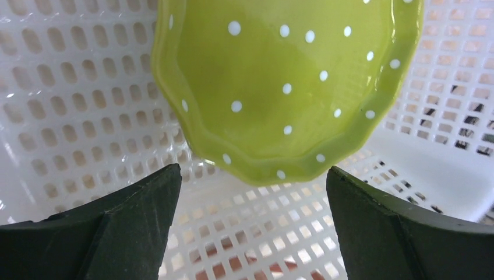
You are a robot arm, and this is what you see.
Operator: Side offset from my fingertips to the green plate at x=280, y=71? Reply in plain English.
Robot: It comes to 19 mm right.
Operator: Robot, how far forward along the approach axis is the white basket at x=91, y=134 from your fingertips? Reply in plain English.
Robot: Around 14 mm forward.
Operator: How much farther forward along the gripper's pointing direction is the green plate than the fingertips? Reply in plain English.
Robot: That'd be 61 mm.
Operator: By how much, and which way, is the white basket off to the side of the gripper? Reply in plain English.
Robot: Looks like 92 mm left.
